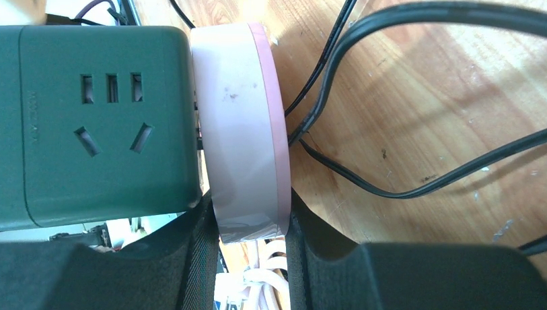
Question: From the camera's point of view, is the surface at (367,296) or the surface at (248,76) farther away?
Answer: the surface at (248,76)

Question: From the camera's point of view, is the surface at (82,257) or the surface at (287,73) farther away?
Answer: the surface at (287,73)

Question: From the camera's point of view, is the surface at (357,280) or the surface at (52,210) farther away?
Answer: the surface at (52,210)

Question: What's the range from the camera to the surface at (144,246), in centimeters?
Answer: Depth: 7.2 cm.

